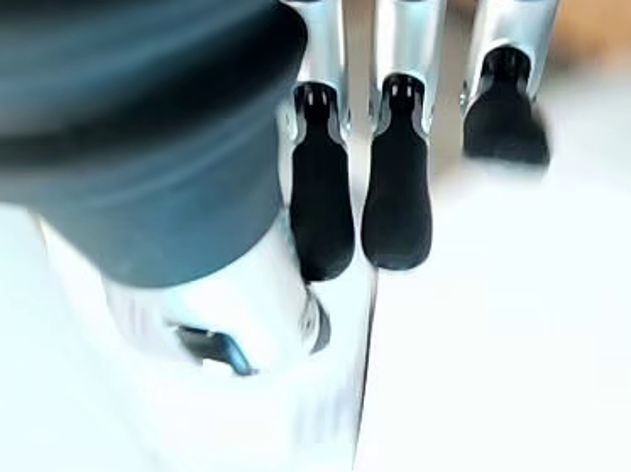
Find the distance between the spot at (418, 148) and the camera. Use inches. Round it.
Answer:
around 5in
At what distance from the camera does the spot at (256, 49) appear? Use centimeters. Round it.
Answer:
around 6cm
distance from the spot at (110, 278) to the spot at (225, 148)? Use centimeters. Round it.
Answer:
around 3cm
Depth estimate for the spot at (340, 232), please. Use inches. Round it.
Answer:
around 5in
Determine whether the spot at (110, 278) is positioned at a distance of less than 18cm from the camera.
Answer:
yep
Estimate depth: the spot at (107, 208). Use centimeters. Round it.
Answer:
around 7cm
